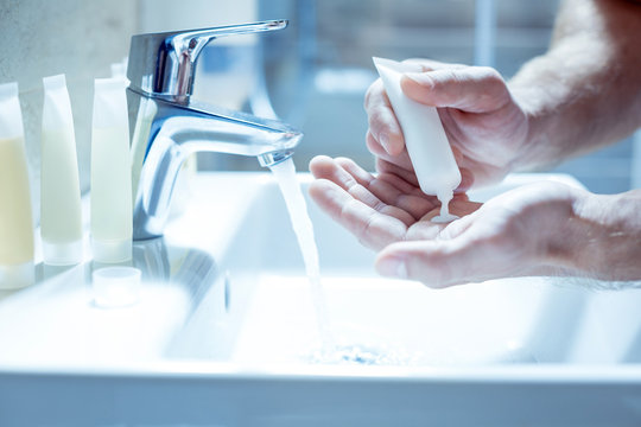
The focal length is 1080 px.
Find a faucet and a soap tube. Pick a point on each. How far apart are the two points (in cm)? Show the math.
Faucet: at (186, 120), depth ≈ 73.2 cm
Soap tube: at (59, 179), depth ≈ 69.8 cm
Offset across the image ≈ 8.8 cm
Depth offset = 73.2 − 69.8 = 3.4 cm
Distance = √(offset across the image² + depth offset²) = √(8.8² + 3.4²) = 9.4 cm
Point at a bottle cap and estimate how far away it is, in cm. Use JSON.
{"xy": [116, 286], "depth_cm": 64.7}
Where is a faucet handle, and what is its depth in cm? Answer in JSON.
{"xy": [178, 57], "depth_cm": 73.4}
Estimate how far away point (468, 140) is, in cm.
86.1
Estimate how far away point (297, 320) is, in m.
0.853
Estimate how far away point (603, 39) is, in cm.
100.5
